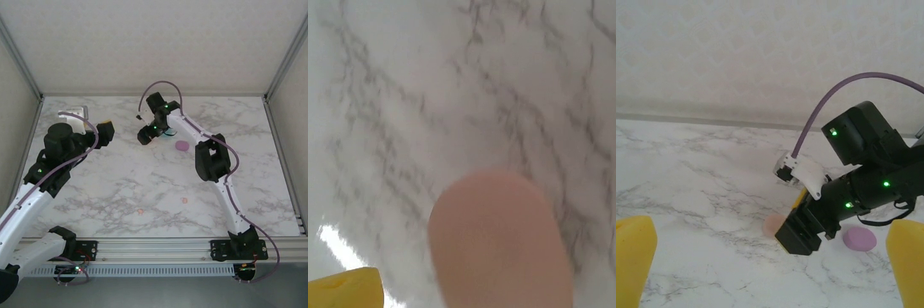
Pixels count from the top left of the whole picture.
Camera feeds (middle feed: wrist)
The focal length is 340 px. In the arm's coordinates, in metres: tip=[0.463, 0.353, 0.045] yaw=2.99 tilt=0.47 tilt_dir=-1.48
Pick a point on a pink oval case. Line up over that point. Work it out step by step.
Pink oval case: at (501, 260)
Where the gripper would land: (509, 275)
Offset right in the picture: about -0.003 m
Offset up in the picture: about 0.004 m
Picture right, in the arm's axes = (cos(yaw), sin(yaw)) = (cos(2.99), sin(2.99)) = (-0.989, 0.151)
Picture up, in the arm's axes = (-sin(yaw), cos(yaw)) = (-0.151, -0.989)
Move = offset right * picture right + offset up * picture up = -0.003 * (-0.989, 0.151) + 0.004 * (-0.151, -0.989) = (0.002, -0.004) m
Target = tip + move = (0.463, 0.353) + (0.002, -0.004) = (0.465, 0.349) m
Length of the move = sqrt(0.002^2 + (-0.004)^2) = 0.004 m
Lined up before moving (within 0.02 m)? 0.004 < 0.02, so yes
